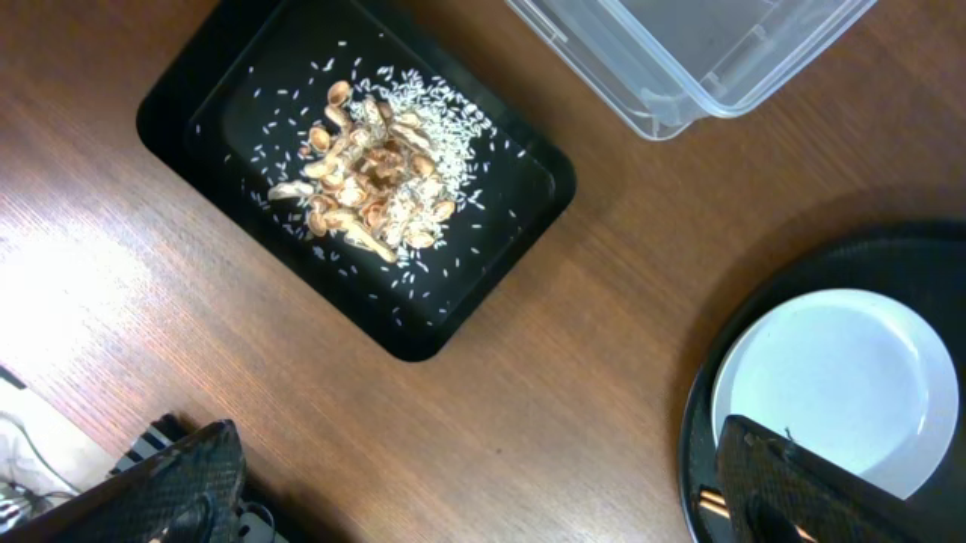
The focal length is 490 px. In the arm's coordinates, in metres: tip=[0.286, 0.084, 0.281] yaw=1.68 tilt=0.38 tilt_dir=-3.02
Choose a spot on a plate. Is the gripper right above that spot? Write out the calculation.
Plate: at (836, 374)
Where the gripper would land: (483, 288)
Error right in the image ≈ 0.281 m
Error up in the image ≈ -0.065 m
Image right, in the arm's axes = (cos(yaw), sin(yaw)) = (cos(1.68), sin(1.68)) = (-0.109, 0.994)
Image up, in the arm's axes = (-sin(yaw), cos(yaw)) = (-0.994, -0.109)
Move = error right × image right + error up × image up = 0.281 × (-0.109, 0.994) + (-0.065) × (-0.994, -0.109) = (0.034, 0.286) m
Target = tip + move = (0.286, 0.084) + (0.034, 0.286) = (0.320, 0.370) m
Length of the move = √(0.034² + 0.286²) = 0.288 m
Lined up (within 0.02 m)? 0.288 ≥ 0.02, so no
